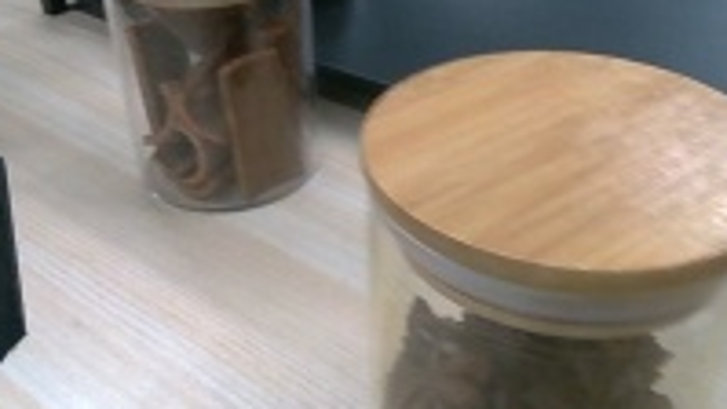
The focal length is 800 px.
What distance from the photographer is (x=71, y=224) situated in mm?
255

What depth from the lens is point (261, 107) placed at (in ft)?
0.801

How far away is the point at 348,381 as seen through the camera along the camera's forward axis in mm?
203

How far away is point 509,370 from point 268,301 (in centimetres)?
11.2

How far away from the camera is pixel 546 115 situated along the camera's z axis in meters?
0.139

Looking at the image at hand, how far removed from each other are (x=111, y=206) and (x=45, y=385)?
0.250 feet

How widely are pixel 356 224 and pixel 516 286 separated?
0.468ft

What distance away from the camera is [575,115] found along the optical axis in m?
0.139

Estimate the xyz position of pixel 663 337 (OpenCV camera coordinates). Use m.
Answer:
(0.043, 0.019, 0.121)

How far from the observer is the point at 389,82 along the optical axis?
0.309 meters

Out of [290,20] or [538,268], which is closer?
[538,268]

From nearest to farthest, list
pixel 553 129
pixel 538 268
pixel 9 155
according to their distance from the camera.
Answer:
pixel 538 268
pixel 553 129
pixel 9 155

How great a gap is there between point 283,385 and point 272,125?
85mm

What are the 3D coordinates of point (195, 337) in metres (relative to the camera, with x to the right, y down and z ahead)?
(-0.045, 0.036, 0.216)

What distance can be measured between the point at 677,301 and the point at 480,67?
6.1cm

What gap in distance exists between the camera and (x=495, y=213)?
0.117 meters

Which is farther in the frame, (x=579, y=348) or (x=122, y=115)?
(x=122, y=115)

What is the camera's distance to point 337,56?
0.328 meters

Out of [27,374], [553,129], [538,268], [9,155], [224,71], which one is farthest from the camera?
[9,155]

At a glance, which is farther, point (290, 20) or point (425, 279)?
point (290, 20)

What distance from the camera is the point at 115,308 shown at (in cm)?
22.5

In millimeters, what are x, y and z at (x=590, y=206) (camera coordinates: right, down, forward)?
(33, 0, 118)
